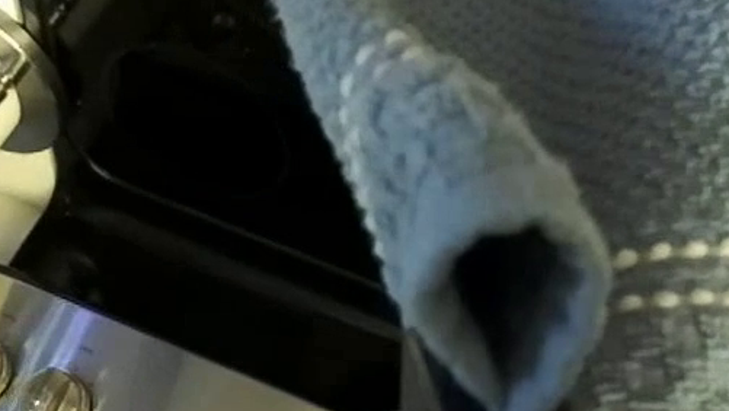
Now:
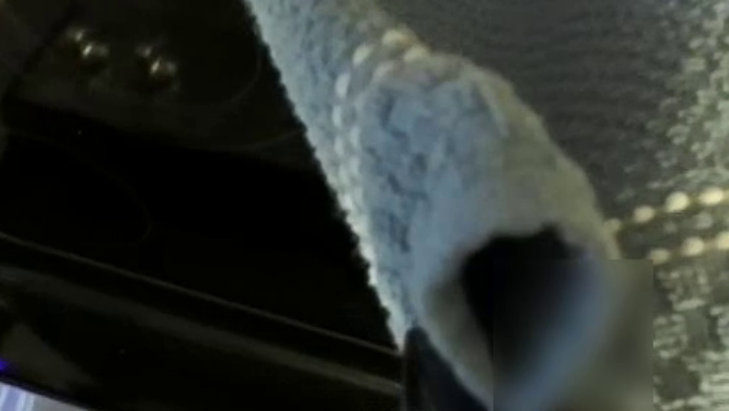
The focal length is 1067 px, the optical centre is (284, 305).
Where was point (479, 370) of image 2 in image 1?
on the gripper
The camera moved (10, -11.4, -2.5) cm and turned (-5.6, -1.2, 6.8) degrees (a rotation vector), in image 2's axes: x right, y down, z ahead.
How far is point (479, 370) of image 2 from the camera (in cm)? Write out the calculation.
In image 1: it moves with the camera, so can't triangulate
Depth ~ 13.4 cm
